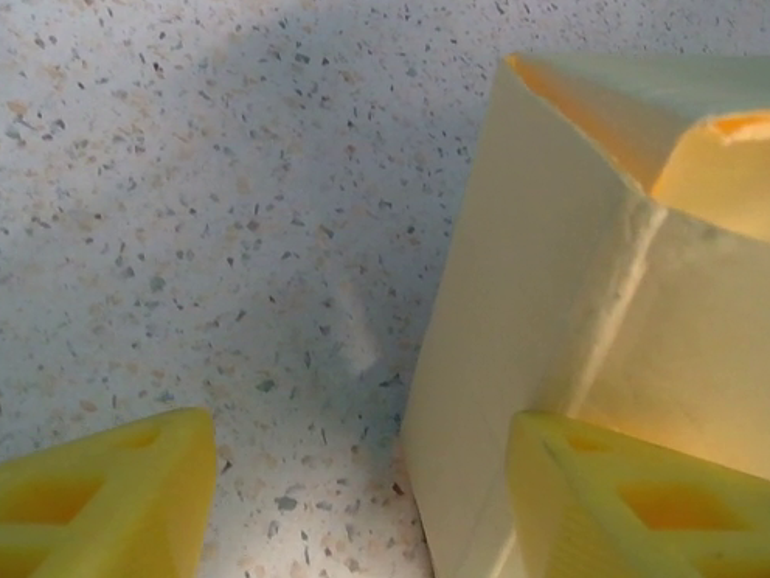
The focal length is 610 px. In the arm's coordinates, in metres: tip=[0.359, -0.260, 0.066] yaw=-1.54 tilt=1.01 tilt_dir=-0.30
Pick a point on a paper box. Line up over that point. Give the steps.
Paper box: pixel (648, 283)
Spot straight below the gripper: (254, 463)
Gap right in the picture: about 0.021 m
Gap up in the picture: about 0.016 m
Picture right, in the arm's axes = (cos(yaw), sin(yaw)) = (cos(-1.54), sin(-1.54)) = (0.031, -1.000)
Picture up, in the arm's axes = (-sin(yaw), cos(yaw)) = (1.000, 0.031)
Move = gap right * picture right + gap up * picture up = 0.021 * (0.031, -1.000) + 0.016 * (1.000, 0.031) = (0.017, -0.021) m
Goal = tip + move = (0.359, -0.260) + (0.017, -0.021) = (0.376, -0.281) m
Length of the move = sqrt(0.017^2 + (-0.021)^2) = 0.027 m
Lined up already (within 0.02 m)? 0.027 >= 0.02, so no
